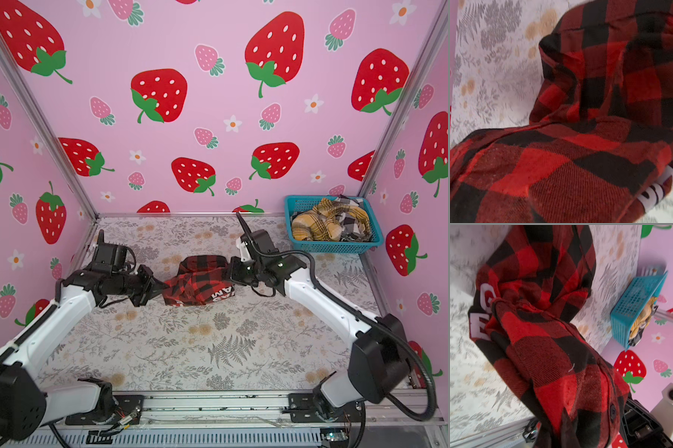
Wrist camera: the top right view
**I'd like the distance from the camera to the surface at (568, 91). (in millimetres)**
About 297 millimetres

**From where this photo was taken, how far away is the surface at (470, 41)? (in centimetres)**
About 53.0 centimetres

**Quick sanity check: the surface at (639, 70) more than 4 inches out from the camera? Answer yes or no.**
Yes

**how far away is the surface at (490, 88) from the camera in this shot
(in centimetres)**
About 46.3 centimetres

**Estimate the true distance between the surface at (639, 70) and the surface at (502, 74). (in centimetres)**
About 30.2 centimetres

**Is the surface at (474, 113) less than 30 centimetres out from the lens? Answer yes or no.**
No

